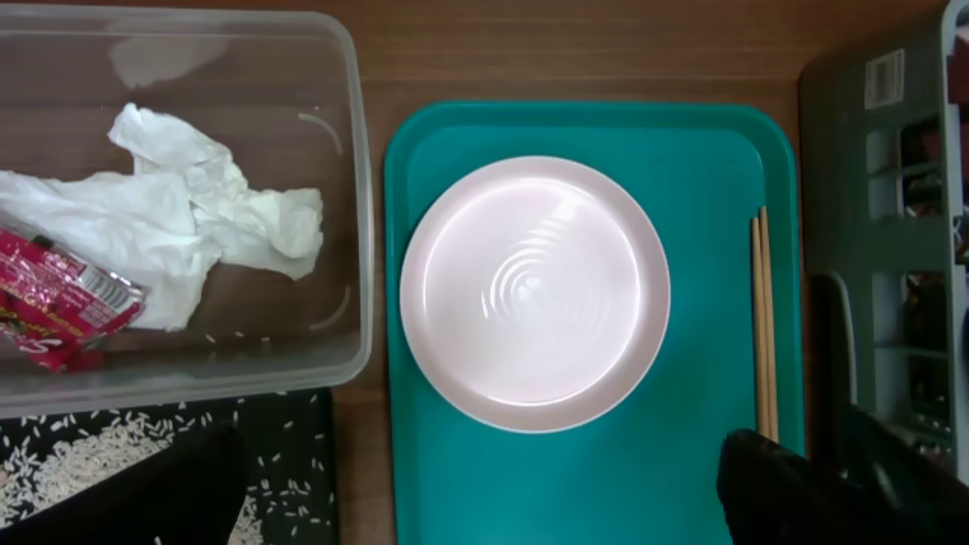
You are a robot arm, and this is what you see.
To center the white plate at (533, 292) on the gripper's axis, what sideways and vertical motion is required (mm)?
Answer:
Right by 34mm and down by 92mm
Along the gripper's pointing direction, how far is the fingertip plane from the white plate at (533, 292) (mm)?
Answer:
236mm
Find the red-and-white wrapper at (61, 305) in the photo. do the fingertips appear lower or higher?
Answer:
Lower
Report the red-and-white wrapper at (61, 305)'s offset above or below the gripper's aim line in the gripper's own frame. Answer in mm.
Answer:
Down by 71mm
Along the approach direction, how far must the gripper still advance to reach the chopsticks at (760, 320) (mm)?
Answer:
249mm
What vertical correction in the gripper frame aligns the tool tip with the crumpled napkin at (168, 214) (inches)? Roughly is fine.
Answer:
Down by 1in
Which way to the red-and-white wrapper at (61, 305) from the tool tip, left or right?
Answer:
Left
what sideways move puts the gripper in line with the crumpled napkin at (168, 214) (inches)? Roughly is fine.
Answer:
Left by 8in
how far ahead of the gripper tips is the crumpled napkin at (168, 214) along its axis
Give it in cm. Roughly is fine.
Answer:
21cm
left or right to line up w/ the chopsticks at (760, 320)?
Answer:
Right
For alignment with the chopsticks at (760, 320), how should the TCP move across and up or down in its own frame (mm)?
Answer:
Right by 210mm and down by 123mm
